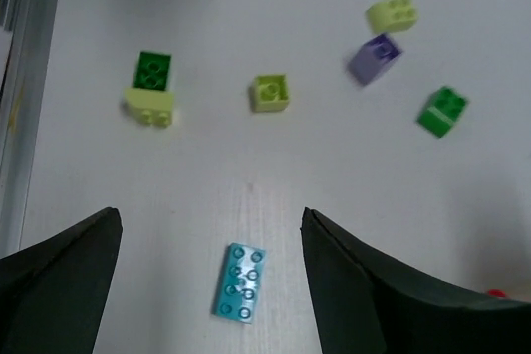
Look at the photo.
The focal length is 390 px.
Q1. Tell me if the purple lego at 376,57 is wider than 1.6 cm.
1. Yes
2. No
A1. 1. Yes

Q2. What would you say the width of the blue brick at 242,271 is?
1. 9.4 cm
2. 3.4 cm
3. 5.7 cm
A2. 2. 3.4 cm

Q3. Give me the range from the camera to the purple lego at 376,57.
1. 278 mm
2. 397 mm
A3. 2. 397 mm

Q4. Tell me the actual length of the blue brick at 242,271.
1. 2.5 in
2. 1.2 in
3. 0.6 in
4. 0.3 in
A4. 1. 2.5 in

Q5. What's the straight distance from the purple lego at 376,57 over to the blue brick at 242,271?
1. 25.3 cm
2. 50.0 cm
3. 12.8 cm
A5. 1. 25.3 cm

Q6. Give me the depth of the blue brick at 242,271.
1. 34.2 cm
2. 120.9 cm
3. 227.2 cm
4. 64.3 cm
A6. 1. 34.2 cm

